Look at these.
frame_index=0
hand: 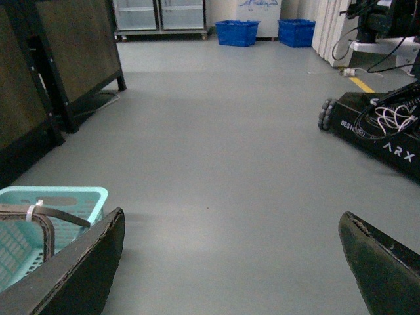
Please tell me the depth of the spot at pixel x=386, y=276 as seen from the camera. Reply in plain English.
7.6 cm, roughly.
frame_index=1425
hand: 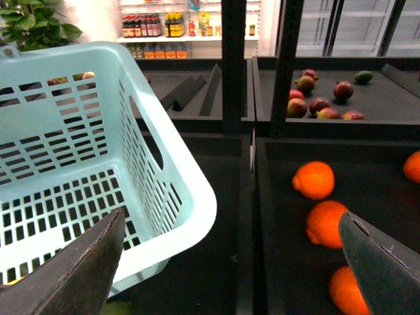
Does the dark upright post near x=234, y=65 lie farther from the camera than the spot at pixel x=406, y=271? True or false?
true
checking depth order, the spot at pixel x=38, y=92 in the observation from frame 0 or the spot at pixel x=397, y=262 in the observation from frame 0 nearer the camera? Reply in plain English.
Looks like the spot at pixel x=397, y=262 in the observation from frame 0.
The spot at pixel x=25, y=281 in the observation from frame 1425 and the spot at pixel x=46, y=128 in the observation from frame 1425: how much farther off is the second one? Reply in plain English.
28.9 cm more distance.
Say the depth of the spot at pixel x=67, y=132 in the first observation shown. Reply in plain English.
That's 130.6 cm.
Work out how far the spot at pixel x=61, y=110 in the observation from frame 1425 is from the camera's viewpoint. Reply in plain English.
Estimated at 34.9 cm.
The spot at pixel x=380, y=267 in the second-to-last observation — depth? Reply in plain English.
Close to 7.8 cm.
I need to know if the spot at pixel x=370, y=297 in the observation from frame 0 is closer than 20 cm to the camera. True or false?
true
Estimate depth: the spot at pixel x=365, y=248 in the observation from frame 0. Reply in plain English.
Looks like 8.3 cm.
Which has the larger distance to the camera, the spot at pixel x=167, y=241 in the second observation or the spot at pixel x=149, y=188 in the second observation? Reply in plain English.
The spot at pixel x=149, y=188 in the second observation.
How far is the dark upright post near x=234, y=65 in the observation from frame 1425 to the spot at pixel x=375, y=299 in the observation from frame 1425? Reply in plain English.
Close to 58.9 cm.
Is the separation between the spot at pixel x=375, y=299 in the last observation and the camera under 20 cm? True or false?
true
